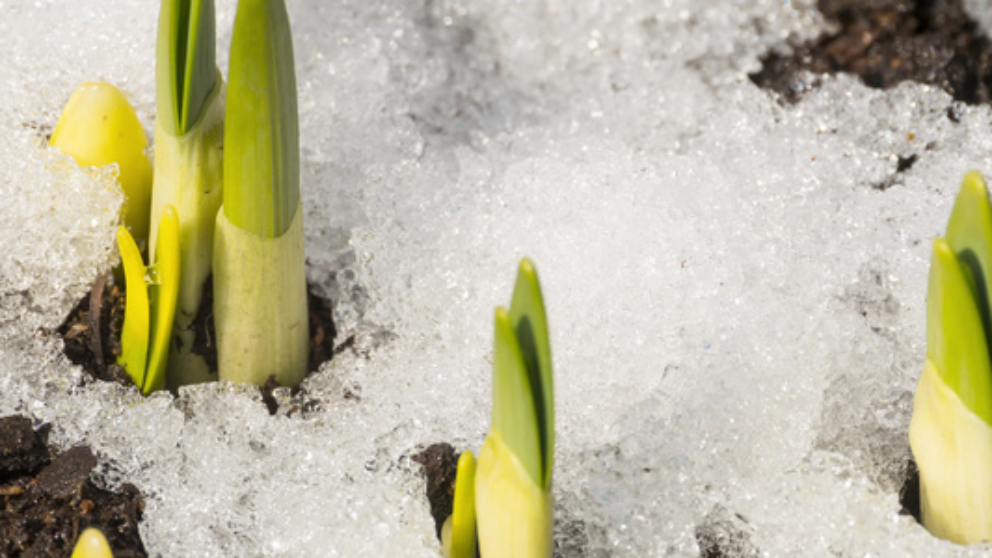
For a 2.4 centimetres opening, is the pale green stem seen at 196,222 narrow enough?
=> Yes.
Looking at this picture, how long is the green leaf seen at 536,358 in cm?
=> 4.1 centimetres.
Which of these two is the bigger thing: the pale green stem seen at 196,222, the yellow bud seen at 108,144?
=> The pale green stem.
Width across the yellow bud seen at 108,144, please. Use cm.
=> 1.7 centimetres.
Find the distance between the green leaf seen at 536,358 and the camera. Use cm.
=> 30.8 centimetres.
How much length does the young daffodil sprout seen at 149,305 have in cm?
=> 4.1 centimetres.
